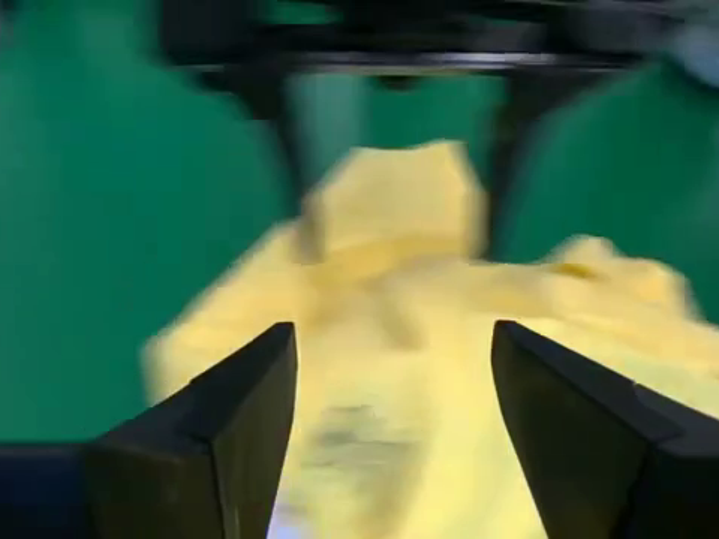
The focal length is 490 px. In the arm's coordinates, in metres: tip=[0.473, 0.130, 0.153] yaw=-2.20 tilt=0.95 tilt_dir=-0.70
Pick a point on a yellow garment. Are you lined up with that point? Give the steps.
Yellow garment: at (403, 470)
Spot straight below the gripper: (351, 450)
Offset right in the picture ~ 0.019 m
Offset up in the picture ~ -0.008 m
Picture right, in the arm's axes = (cos(yaw), sin(yaw)) = (cos(-2.20), sin(-2.20)) = (-0.589, -0.808)
Picture up, in the arm's axes = (-sin(yaw), cos(yaw)) = (0.808, -0.589)
Move = offset right * picture right + offset up * picture up = 0.019 * (-0.589, -0.808) + (-0.008) * (0.808, -0.589) = (-0.018, -0.011) m
New position = tip + move = (0.473, 0.130) + (-0.018, -0.011) = (0.455, 0.119) m
Length of the move = sqrt((-0.018)**2 + (-0.011)**2) = 0.021 m
Lined up (within 0.02 m)? 0.021 >= 0.02, so no
